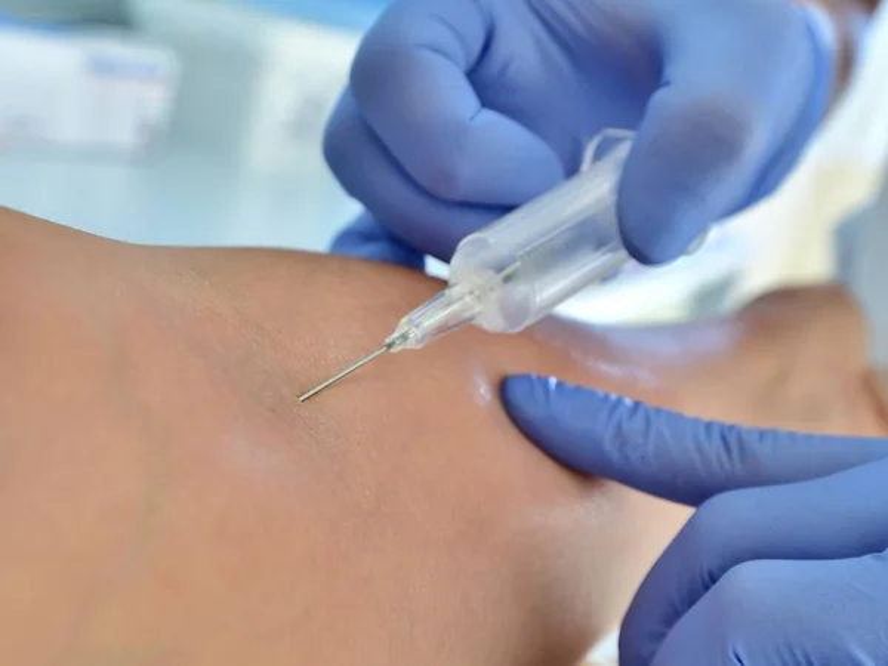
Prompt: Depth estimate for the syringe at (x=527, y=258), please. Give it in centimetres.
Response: 30.7 cm

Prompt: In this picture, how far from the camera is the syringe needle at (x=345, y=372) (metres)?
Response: 0.289 m

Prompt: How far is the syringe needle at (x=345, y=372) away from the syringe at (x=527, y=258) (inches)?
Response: 1.8 in

